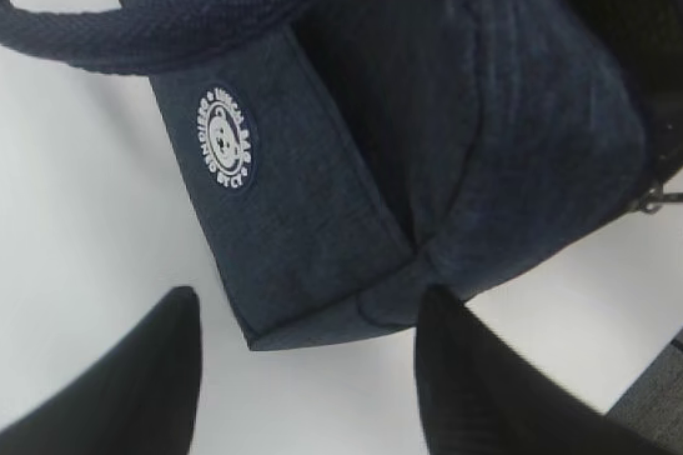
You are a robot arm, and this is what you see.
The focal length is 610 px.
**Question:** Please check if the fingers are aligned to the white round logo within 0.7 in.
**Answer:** no

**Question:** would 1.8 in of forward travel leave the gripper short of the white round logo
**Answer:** yes

